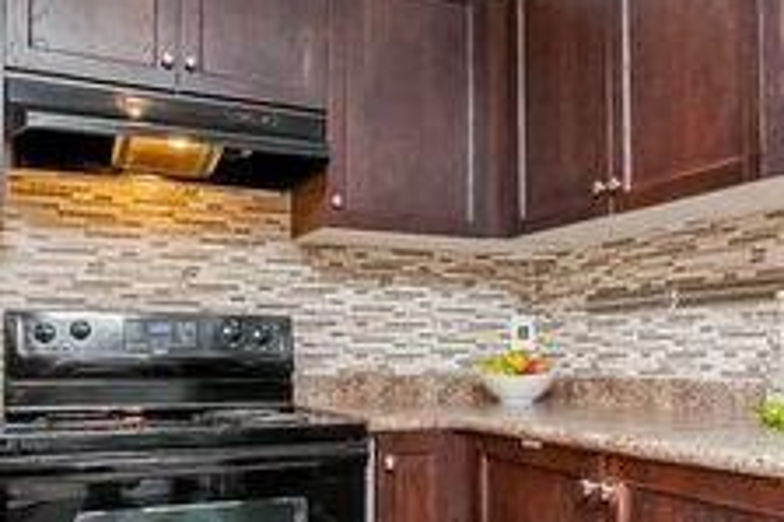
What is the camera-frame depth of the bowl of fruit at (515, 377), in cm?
243.9
